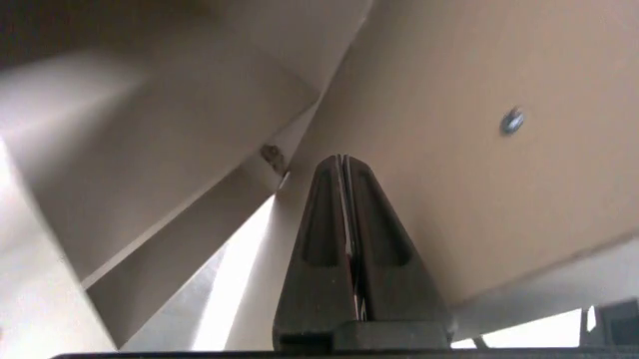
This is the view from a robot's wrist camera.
Would pixel (219, 169) be farther from the viewpoint than pixel (273, 158)? Answer yes or no. No
Which would the camera see as farther away: pixel (105, 19) or pixel (96, 214)? It would be pixel (105, 19).
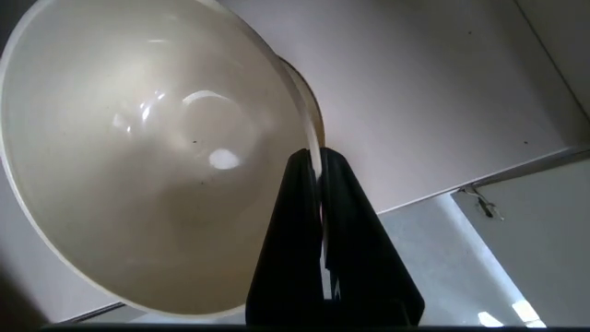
Would pixel (185, 25) be farther from the viewpoint than pixel (204, 187)? Answer yes or no. No
Which would the camera see as farther away: pixel (35, 296) or pixel (158, 206)? It would be pixel (35, 296).
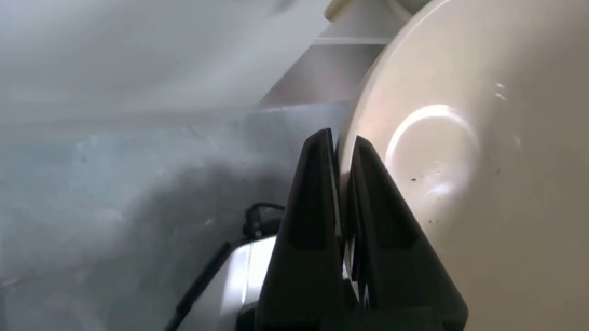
Would pixel (553, 200) be farther from the viewpoint than pixel (37, 163)? Answer yes or no. No
Which would the camera see as farther away: pixel (465, 100) or pixel (131, 96)? It would be pixel (131, 96).
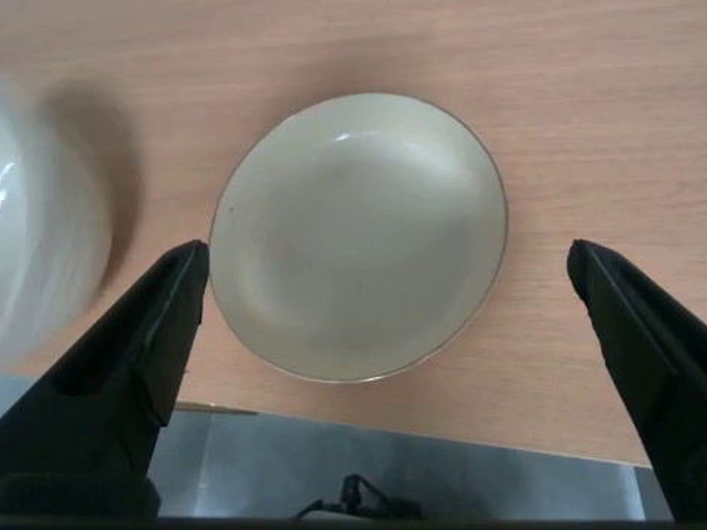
Would pixel (480, 433) be farther from the viewpoint than pixel (196, 376)? Answer yes or no. No
Which would the camera see as farther away: pixel (292, 155) or pixel (458, 318)? It would be pixel (292, 155).
